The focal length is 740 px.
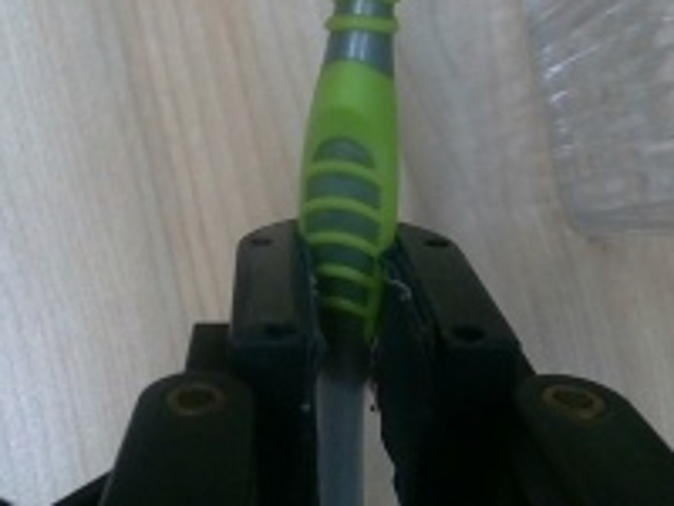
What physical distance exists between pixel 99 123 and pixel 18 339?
5.2 centimetres

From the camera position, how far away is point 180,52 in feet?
0.546

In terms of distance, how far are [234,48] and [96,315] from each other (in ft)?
0.227

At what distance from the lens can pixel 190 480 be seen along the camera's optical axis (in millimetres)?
61

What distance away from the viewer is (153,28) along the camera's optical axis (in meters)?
0.165

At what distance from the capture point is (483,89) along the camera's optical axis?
0.180m

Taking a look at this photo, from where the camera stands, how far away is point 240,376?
77 millimetres

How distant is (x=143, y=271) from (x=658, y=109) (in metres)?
0.110

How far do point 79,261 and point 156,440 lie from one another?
10.7cm

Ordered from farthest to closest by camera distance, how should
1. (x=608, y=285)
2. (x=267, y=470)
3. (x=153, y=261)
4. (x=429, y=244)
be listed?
(x=608, y=285)
(x=153, y=261)
(x=429, y=244)
(x=267, y=470)

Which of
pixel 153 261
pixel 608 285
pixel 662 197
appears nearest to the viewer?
pixel 662 197

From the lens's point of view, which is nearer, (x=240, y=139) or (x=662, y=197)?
(x=662, y=197)

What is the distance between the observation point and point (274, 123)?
17.0 cm

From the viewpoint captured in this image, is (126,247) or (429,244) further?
(126,247)

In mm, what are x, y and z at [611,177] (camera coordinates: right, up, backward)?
(58, 16, -161)

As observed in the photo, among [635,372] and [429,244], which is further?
[635,372]

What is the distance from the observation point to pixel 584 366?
0.606ft

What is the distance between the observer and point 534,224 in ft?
0.598

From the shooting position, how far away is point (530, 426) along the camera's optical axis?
71mm

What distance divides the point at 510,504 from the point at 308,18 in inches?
4.97

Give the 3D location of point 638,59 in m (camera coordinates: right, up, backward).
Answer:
(0.056, 0.036, -0.142)

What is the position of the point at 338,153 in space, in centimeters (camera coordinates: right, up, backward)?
(0.0, 1.3, -9.3)
